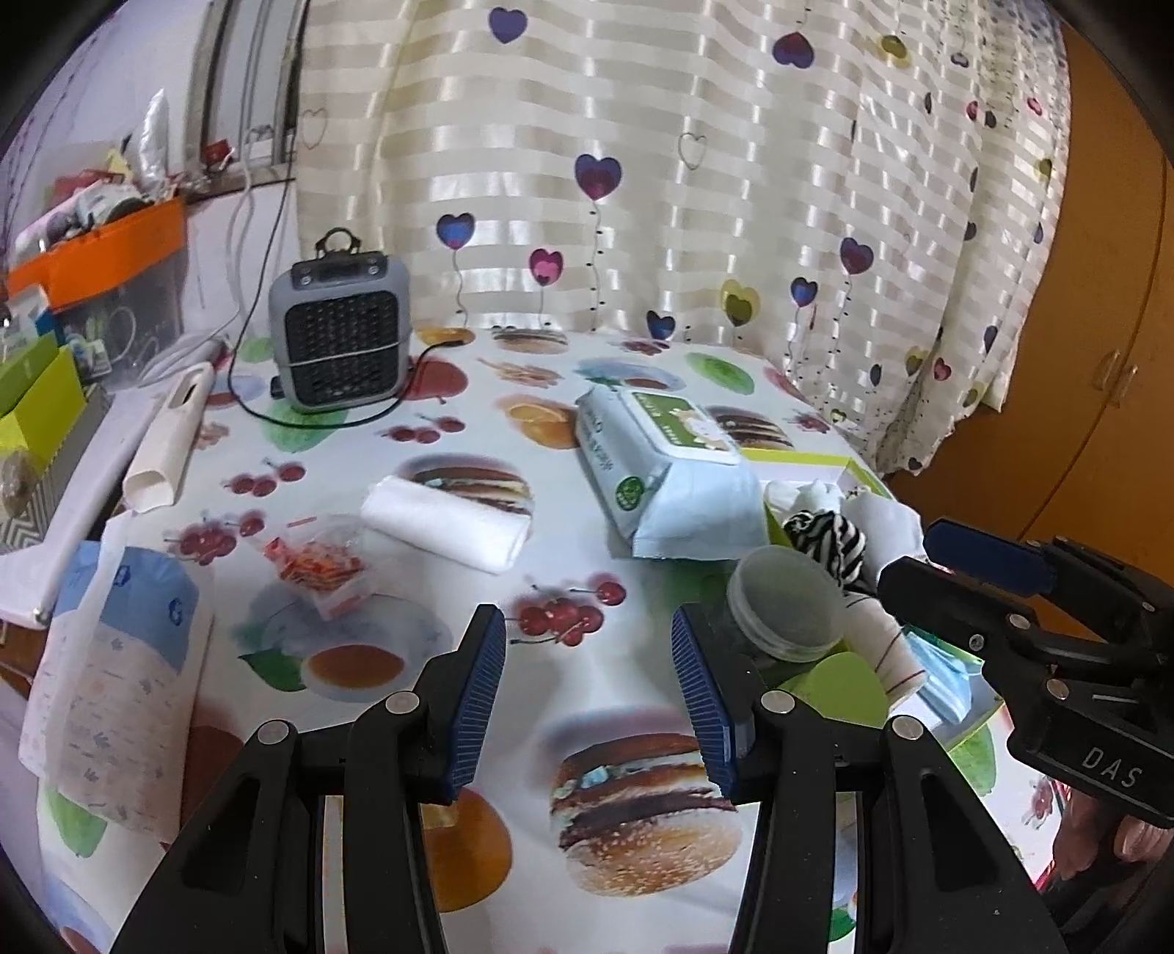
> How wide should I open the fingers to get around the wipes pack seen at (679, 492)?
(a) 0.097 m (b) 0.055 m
(a) 0.097 m
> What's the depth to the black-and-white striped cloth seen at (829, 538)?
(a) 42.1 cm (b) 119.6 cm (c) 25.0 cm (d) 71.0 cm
(c) 25.0 cm
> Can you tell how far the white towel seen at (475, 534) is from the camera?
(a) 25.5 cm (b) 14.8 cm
(a) 25.5 cm
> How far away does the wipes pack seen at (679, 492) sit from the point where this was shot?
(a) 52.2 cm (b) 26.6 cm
(b) 26.6 cm
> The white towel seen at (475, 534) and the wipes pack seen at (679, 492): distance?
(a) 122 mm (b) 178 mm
(a) 122 mm
